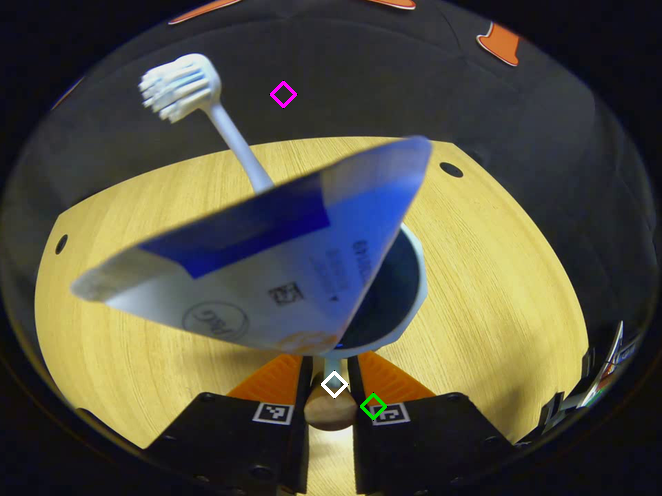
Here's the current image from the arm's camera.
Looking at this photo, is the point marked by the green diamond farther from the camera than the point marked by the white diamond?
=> No
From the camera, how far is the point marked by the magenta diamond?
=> About 10.7 in
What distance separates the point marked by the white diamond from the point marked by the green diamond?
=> About 1.0 in
